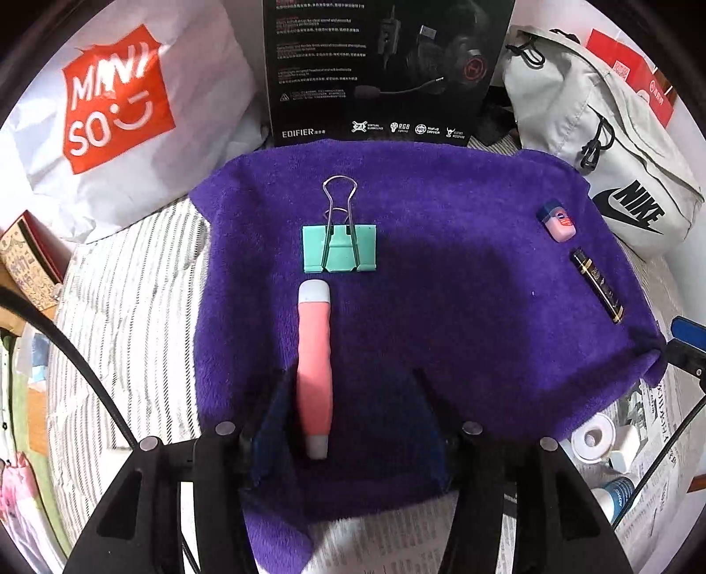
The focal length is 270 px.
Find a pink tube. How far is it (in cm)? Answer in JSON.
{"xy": [314, 366], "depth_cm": 12.1}
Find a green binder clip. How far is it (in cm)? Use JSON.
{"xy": [338, 247], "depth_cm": 14.8}
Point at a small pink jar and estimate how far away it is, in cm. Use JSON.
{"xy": [558, 223], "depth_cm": 17.4}
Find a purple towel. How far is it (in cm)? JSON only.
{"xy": [441, 274], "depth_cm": 15.9}
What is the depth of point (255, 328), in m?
0.124
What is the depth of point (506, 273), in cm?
16.4
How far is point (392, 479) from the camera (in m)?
0.109
